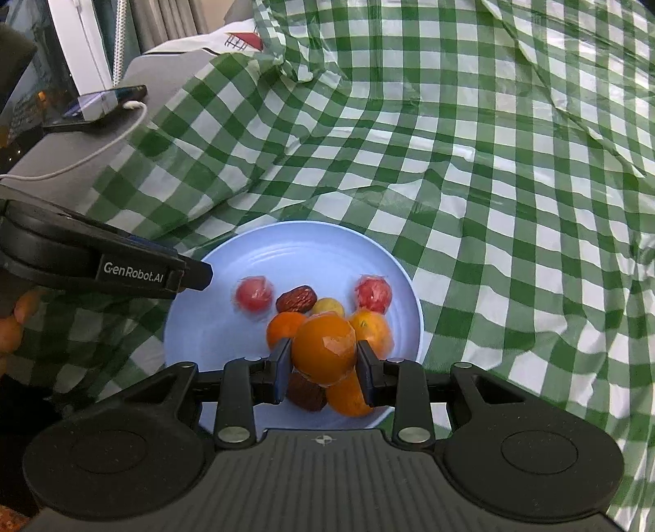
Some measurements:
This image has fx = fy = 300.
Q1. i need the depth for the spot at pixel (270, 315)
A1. ~0.250 meters

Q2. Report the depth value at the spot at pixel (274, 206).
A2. ~0.340 meters

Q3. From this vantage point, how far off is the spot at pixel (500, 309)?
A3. ~0.236 meters

